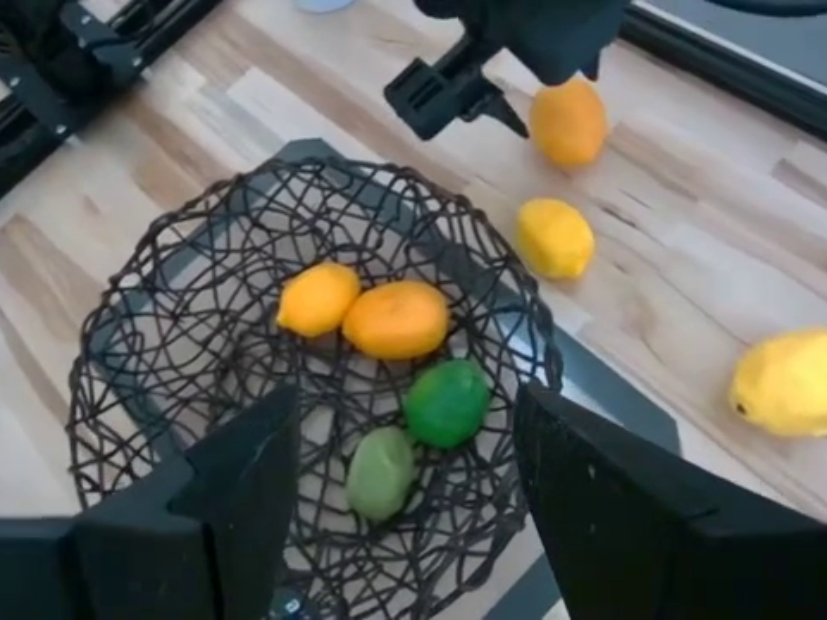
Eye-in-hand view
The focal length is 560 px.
Would you say the yellow fruit at (808,384) is left or right of the gripper? From what I can see, right.
How far left or right should I steer the arm to line up with the green fruit at (448,393), in millimeters? Best guess: 52 millimeters to the right.
Is the small yellow lemon at (323,290) at a distance of less than 700 millimeters from the tips of the gripper fingers? (yes/no) yes
How far forward of the tool tip is the yellow fruit at (808,384), along the tool axis, in millimeters? Close to 198 millimeters.
How far in front of the tool tip does the green fruit at (448,393) sit along the tool axis, ignoring sideways offset, in millimeters? 232 millimeters in the pointing direction.
